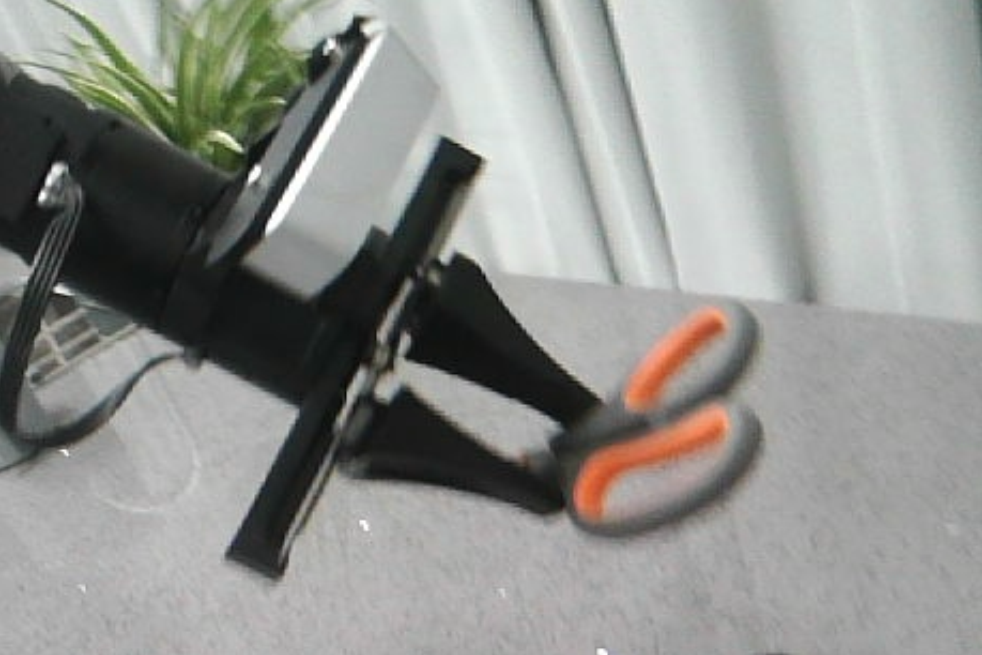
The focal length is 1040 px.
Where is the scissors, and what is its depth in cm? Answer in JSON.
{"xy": [670, 412], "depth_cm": 32.4}
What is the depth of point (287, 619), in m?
0.657
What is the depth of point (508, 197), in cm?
99.1
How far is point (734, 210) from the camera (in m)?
0.788
